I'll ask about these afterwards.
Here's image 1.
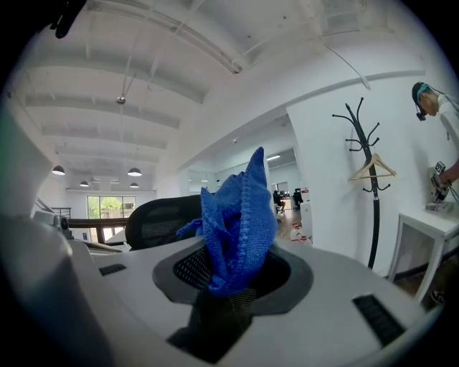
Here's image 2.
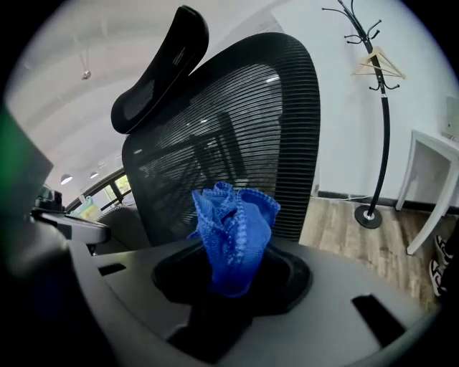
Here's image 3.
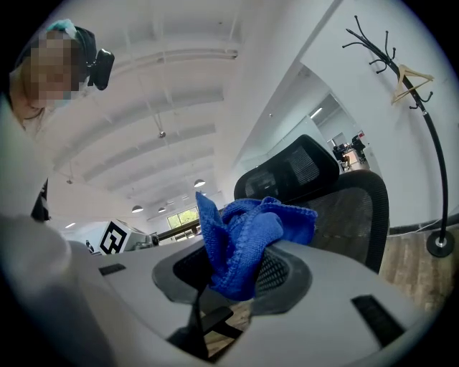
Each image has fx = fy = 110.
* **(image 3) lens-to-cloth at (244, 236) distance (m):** 0.07
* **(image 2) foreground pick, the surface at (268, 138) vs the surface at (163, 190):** surface at (268, 138)
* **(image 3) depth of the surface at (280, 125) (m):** 3.35
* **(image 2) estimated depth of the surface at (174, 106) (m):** 0.17
